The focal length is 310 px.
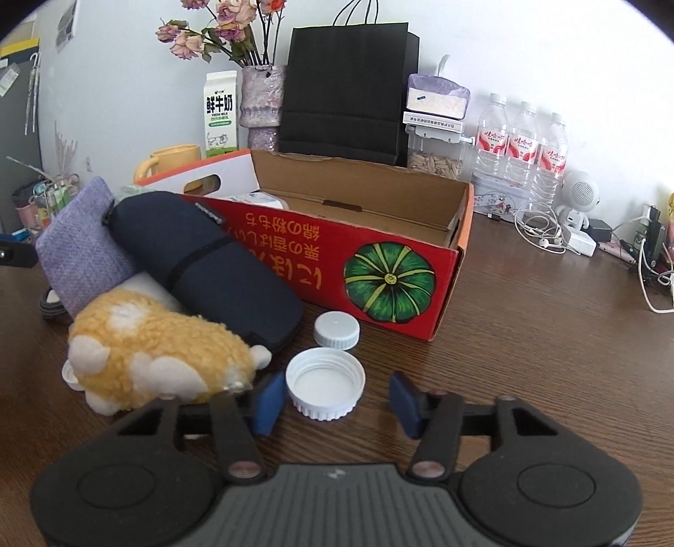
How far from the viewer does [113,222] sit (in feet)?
0.482

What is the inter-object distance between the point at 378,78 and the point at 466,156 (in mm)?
214

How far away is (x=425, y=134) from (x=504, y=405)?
50.0 centimetres

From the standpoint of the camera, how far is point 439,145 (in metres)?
0.465

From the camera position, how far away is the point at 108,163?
1062 millimetres

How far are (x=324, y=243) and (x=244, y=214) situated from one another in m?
0.064

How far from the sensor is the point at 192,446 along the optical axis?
0.124m

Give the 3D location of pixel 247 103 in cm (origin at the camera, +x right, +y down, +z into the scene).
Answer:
(-19.5, -43.4, 55.7)

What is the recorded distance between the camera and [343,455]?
0.458ft

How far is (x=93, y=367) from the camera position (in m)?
0.108

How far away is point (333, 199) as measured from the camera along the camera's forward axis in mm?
423

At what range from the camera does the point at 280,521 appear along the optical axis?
0.137ft

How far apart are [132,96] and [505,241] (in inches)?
52.09

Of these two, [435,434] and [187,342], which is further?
[187,342]

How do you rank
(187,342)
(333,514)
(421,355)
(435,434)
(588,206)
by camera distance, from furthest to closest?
(588,206) → (421,355) → (187,342) → (435,434) → (333,514)

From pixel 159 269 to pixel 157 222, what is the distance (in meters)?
0.030

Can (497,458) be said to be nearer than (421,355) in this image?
Yes

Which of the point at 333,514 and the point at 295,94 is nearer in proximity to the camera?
the point at 333,514

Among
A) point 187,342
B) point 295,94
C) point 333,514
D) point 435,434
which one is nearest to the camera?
point 333,514

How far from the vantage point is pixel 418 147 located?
48.5 centimetres

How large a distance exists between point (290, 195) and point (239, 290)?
313 mm

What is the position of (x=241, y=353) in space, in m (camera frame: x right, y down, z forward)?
(-0.045, 0.023, 0.141)

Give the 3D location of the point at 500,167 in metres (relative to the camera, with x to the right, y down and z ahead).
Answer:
(0.306, -0.257, 0.491)
